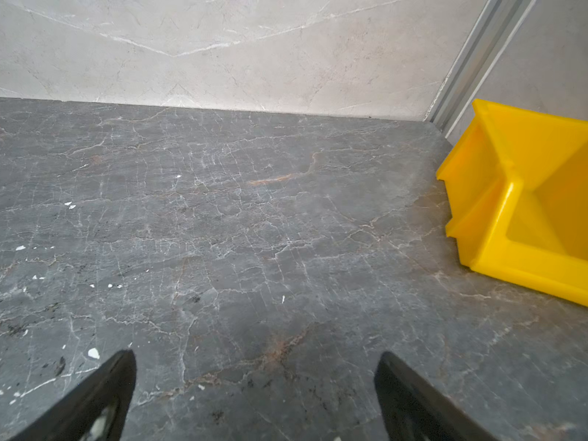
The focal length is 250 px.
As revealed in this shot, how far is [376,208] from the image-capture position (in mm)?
279

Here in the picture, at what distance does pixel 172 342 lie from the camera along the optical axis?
6.21 inches

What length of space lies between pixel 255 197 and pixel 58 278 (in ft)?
0.597

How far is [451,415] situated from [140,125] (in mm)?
391

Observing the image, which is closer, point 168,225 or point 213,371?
point 213,371

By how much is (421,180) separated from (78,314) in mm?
365

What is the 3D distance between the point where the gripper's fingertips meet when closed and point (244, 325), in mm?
87

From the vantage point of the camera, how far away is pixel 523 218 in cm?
30.1

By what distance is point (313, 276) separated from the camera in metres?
0.211

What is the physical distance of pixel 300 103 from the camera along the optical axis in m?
0.422

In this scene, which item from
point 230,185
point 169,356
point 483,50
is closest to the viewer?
point 169,356

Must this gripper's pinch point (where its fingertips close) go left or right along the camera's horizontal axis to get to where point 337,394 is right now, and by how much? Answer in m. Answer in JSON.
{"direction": "right", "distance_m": 0.042}

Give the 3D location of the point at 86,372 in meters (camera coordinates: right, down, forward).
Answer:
(-0.130, 0.090, 0.136)

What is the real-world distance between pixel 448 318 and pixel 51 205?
1.191 feet

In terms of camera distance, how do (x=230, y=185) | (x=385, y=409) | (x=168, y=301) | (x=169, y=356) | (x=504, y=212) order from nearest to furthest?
1. (x=385, y=409)
2. (x=169, y=356)
3. (x=168, y=301)
4. (x=504, y=212)
5. (x=230, y=185)

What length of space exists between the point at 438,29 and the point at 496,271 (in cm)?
34.5

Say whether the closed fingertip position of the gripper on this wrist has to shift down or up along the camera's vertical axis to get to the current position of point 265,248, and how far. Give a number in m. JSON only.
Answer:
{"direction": "up", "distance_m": 0.027}

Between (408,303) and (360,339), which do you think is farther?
(408,303)

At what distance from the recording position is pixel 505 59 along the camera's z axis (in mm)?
391

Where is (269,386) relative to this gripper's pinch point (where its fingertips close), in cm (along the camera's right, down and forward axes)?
(-0.1, 4.7, 6.1)

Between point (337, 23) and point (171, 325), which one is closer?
point (171, 325)

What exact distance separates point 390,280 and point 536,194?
0.771 feet

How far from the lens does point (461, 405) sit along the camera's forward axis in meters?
0.172

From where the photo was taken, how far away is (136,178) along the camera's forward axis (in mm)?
249

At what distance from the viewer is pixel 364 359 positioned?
0.177m

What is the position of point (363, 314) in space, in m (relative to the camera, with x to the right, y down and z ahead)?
(0.051, 0.067, 0.199)

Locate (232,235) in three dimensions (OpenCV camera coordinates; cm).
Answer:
(-5.9, 1.3, 22.3)
